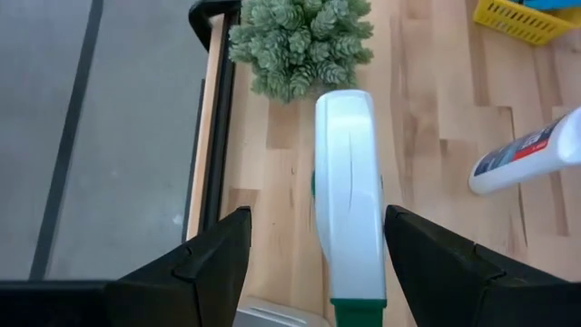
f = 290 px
in the cam frame, jaws up or down toward the yellow basket at (536, 26)
1: up
2: down
1
From this vantage point, how far off is the white bottle at (546, 151)?
1: 0.147 m
2: 0.222 m
2
Along the approach direction, how far must the gripper still advance to reach the yellow basket at (536, 26)?
1: 0.530 m
2: 0.159 m
3: 0.290 m
4: 0.087 m
3
How far apart sideways are the gripper tips and the yellow basket at (536, 26), and in what direction?
1: left 0.281 m
2: right 0.281 m
2
Does reaching the white bottle at (546, 151) mean moving the hand left or right?
1: right
2: left
1
